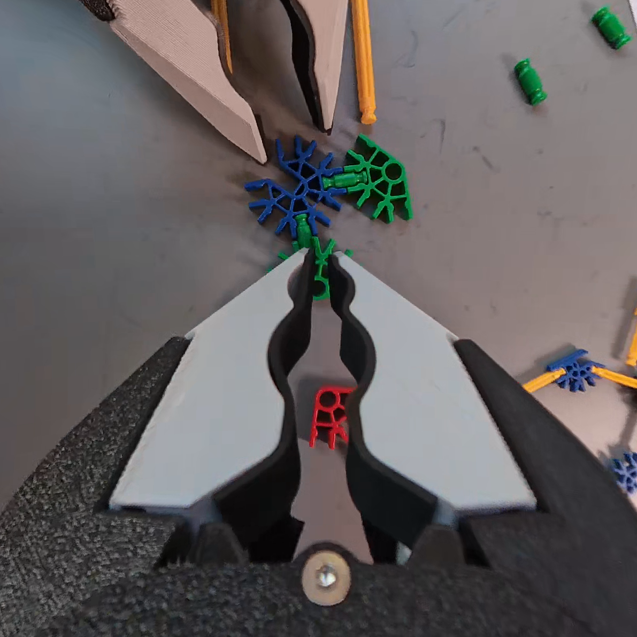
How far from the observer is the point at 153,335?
16.6 cm

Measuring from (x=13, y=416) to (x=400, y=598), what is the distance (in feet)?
0.55

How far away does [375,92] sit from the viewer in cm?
16.3

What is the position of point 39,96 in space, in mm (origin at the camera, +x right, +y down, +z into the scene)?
(-104, -83, 160)

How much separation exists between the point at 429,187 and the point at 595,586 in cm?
14.4

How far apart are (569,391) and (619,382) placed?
2.0cm

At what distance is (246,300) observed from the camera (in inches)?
4.30

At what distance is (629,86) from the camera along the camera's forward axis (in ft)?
0.57

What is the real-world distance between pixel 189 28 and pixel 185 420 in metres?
0.10

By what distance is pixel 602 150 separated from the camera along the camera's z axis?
0.569 ft

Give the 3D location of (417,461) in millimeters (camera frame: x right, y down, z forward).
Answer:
(16, 23, 71)

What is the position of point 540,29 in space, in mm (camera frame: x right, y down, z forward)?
(91, -118, 170)

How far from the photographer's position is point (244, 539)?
0.244 feet

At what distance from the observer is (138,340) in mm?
166

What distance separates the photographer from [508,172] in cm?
17.2

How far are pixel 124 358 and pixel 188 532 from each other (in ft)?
0.39

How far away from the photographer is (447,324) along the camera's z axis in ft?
0.57
